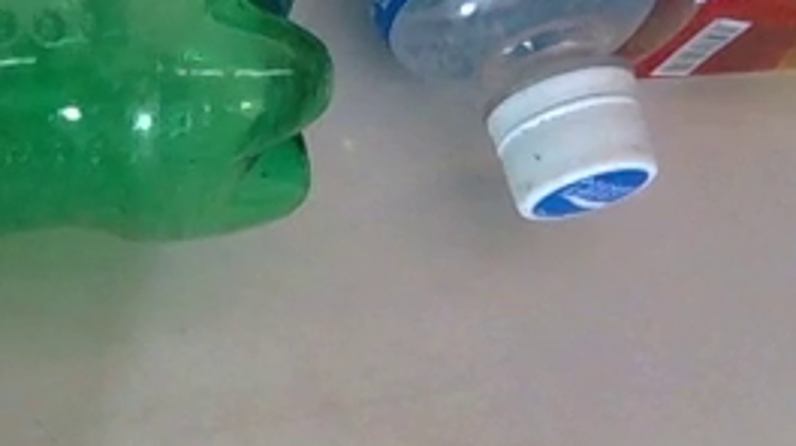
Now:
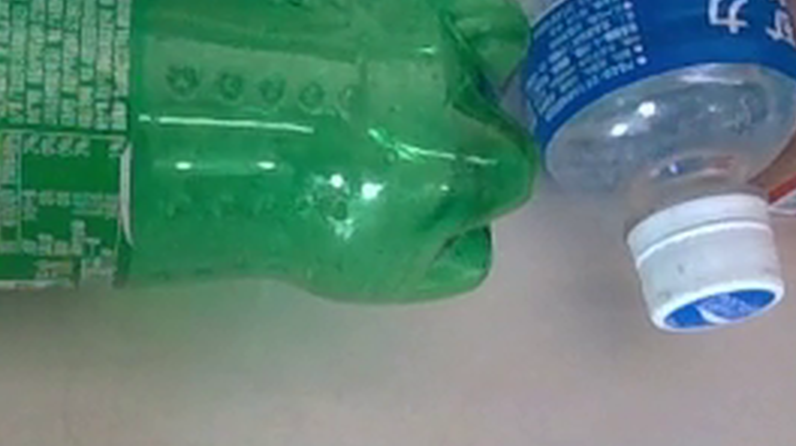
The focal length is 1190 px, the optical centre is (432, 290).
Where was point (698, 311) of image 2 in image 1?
[565, 199]
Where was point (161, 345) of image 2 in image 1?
out of view
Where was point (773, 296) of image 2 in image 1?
[646, 174]
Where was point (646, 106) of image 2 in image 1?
out of view
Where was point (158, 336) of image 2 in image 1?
out of view
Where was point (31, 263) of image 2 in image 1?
out of view
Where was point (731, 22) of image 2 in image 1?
out of view
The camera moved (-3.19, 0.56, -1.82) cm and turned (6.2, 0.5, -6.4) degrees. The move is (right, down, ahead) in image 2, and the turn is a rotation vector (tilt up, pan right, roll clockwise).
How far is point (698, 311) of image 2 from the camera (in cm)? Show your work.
In image 1: (565, 199)
Lens distortion: small
Corrected for the turn = (565, 199) rotated by (-6.2, -0.5, 6.4) degrees = (556, 342)
Shift in x = 556 - 698 = -142 px
Pixels from centre = 556 - 432 = 124 px
Depth = (focal length * move right - pixels from centre * move ahead) / shift = (1190 * (-3.19) - 124 * (-1.82)) / (-142) = (-3796.1 - (-225.68)) / (-142) = -3570.42 / (-142) = 25.1 cm
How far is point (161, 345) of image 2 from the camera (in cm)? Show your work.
In image 1: out of view, so can't triangulate
Depth ~ 22.4 cm
